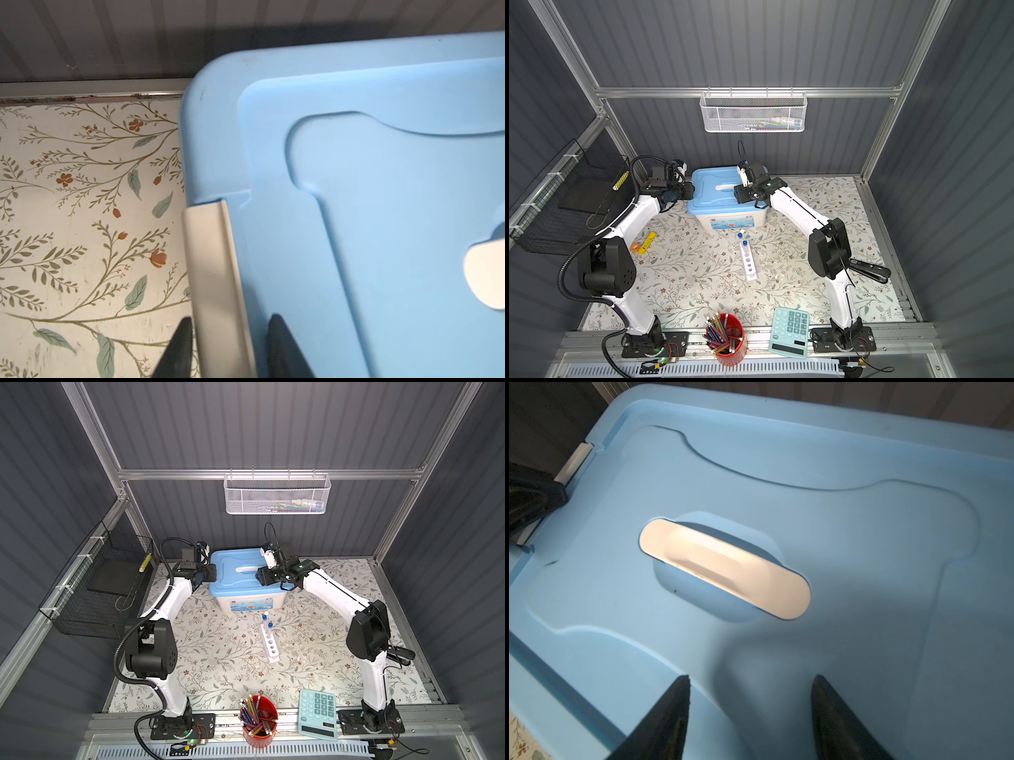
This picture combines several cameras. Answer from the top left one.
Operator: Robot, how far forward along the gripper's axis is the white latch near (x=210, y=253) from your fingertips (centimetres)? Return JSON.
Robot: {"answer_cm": 1.7}
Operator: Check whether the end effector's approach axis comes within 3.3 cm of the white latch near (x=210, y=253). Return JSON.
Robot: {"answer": true}
